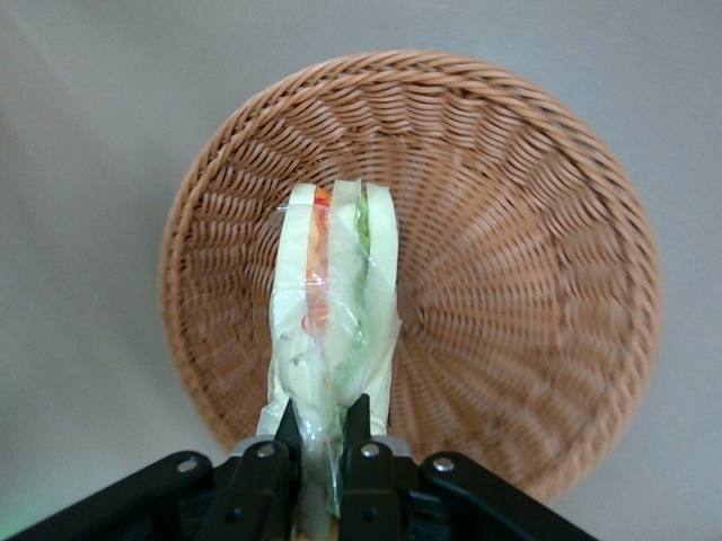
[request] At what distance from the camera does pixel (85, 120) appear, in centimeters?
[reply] 33.3 cm
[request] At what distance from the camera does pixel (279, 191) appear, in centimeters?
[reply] 29.9 cm
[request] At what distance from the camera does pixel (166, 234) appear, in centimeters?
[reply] 27.1 cm
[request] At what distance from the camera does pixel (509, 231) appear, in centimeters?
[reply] 27.5 cm
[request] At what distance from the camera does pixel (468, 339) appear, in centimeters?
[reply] 29.2 cm
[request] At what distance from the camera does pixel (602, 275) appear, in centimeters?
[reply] 24.4 cm
